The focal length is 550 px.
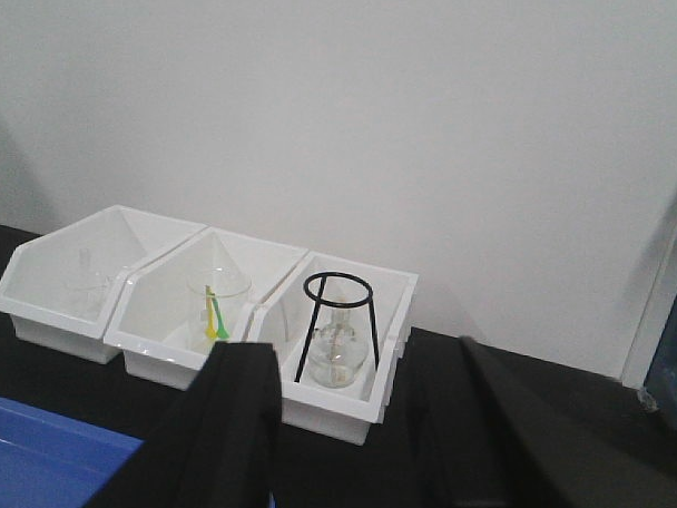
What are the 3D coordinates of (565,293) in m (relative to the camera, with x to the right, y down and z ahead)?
(0.297, 0.052, 0.728)

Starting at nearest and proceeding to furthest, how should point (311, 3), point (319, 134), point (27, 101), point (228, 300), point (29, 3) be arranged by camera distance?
point (228, 300)
point (311, 3)
point (319, 134)
point (29, 3)
point (27, 101)

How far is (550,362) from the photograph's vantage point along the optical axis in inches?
30.00

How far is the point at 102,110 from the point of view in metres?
0.841

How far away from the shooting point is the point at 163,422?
0.286ft

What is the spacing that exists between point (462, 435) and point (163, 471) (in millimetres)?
44

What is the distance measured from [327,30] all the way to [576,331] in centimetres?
51.2

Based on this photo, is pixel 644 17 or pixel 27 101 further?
pixel 27 101

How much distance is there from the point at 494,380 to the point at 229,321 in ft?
1.988

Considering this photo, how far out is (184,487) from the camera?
7.2 cm

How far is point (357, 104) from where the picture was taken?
28.39 inches

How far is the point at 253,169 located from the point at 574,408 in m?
0.526

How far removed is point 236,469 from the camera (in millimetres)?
76

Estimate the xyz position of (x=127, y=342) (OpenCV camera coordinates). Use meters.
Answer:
(-0.225, 0.094, 0.600)

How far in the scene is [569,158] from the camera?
669 millimetres

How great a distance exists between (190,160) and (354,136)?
0.259m

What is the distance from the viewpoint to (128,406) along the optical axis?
59.7 cm

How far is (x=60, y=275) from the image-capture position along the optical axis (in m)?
0.710

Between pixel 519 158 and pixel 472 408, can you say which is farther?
pixel 519 158

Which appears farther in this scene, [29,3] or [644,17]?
[29,3]

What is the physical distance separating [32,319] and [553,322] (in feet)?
2.101

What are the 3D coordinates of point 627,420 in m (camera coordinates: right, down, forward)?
(0.342, 0.197, 0.665)

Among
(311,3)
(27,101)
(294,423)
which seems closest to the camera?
(294,423)
